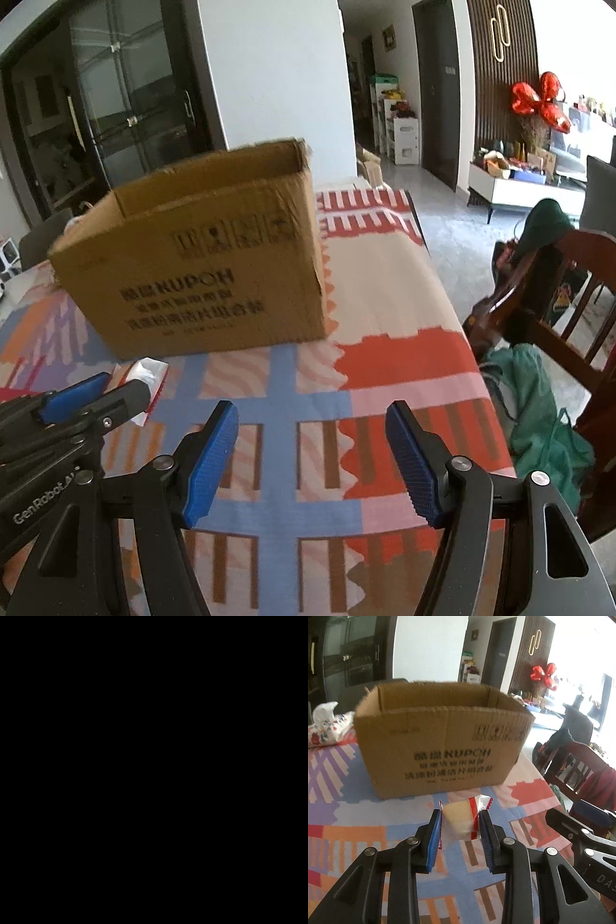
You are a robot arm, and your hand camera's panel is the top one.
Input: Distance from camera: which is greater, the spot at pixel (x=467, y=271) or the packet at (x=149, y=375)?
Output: the spot at pixel (x=467, y=271)
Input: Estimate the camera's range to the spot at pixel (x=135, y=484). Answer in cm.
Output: 6 centimetres
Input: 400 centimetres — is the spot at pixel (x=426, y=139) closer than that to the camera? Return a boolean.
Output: true
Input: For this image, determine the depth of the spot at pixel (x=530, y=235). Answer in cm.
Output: 34 centimetres
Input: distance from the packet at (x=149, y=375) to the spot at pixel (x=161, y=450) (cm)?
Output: 10 centimetres
